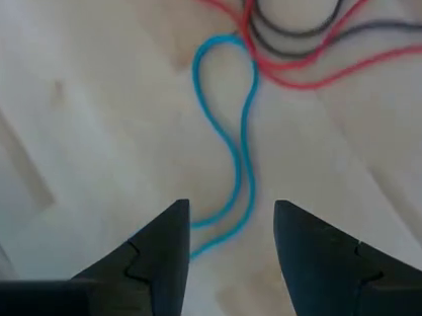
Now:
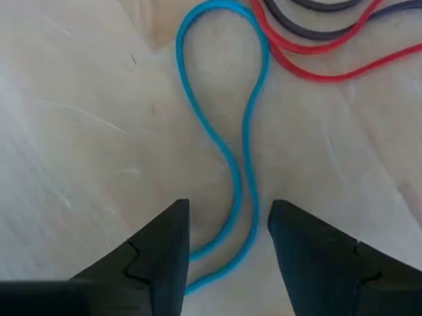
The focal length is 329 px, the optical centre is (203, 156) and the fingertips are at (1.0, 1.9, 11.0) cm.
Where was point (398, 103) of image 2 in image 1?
[363, 101]
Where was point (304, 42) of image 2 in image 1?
[284, 60]
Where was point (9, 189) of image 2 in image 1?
[88, 173]
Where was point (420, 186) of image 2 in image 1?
[386, 170]
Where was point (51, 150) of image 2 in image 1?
[114, 146]
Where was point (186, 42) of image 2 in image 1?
[200, 66]
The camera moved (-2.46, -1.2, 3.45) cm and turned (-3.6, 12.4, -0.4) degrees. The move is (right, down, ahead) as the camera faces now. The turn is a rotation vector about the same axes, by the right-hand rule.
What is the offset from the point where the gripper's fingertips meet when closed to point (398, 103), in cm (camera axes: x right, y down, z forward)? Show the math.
Same point in image 1: (363, 101)
Lens distortion: small
Without the rotation = (363, 101) rotated by (3.6, -12.4, 0.4) degrees = (284, 85)
Disparity in x = 284 − 398 = -114 px
Pixels from centre = 284 − 203 = 81 px
Depth = (focal length × move right − pixels from centre × move ahead) ÷ disparity = (329 × (-2.46) − 81 × 3.45) ÷ (-114) = (-809.34 − 279.45) ÷ (-114) = -1088.79 ÷ (-114) = 9.6 cm
Right of the camera = (x − centre x) × depth ÷ focal length = (398 − 203) × 9.6 ÷ 329 = 5.7 cm
Down from the camera = (y − centre y) × depth ÷ focal length = (103 − 156) × 9.6 ÷ 329 = -1.5 cm
Offset = (right, down, depth) − fingertips = (5.7, -1.5, 9.6) − (1.0, 1.9, 11.0) = (4.7, -3.4, -1.4) cm
If I closed now, would that point be between the fingertips? no
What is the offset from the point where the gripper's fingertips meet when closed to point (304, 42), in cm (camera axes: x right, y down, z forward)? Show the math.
Same point in image 1: (284, 60)
Lens distortion: small
Without the rotation = (284, 60) rotated by (3.6, -12.4, 0.4) degrees = (213, 41)
Disparity in x = 213 − 304 = -91 px
Pixels from centre = 213 − 203 = 10 px
Depth = (focal length × move right − pixels from centre × move ahead) ÷ disparity = (329 × (-2.46) − 10 × 3.45) ÷ (-91) = (-809.34 − 34.5) ÷ (-91) = -843.84 ÷ (-91) = 9.3 cm
Right of the camera = (x − centre x) × depth ÷ focal length = (304 − 203) × 9.3 ÷ 329 = 2.9 cm
Down from the camera = (y − centre y) × depth ÷ focal length = (42 − 156) × 9.3 ÷ 329 = -3.2 cm
Offset = (right, down, depth) − fingertips = (2.9, -3.2, 9.3) − (1.0, 1.9, 11.0) = (1.9, -5.1, -1.7) cm
If I closed now, would that point be between the fingertips? no
